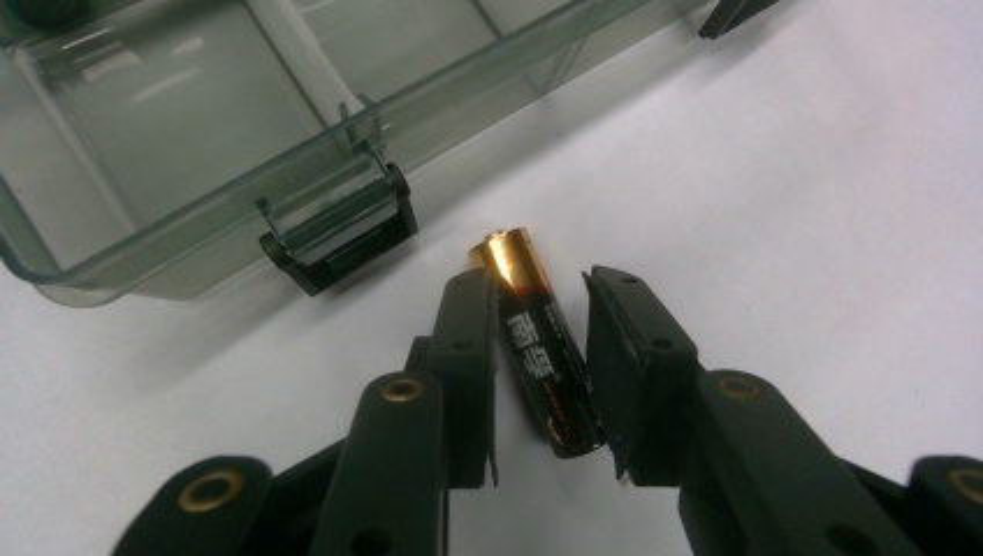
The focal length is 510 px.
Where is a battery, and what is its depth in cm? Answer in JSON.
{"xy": [541, 348], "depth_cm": 9.3}
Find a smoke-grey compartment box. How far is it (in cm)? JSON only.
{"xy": [209, 119], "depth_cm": 11.1}
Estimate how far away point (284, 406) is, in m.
0.107
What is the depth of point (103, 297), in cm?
7.2
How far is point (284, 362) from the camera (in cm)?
10.8
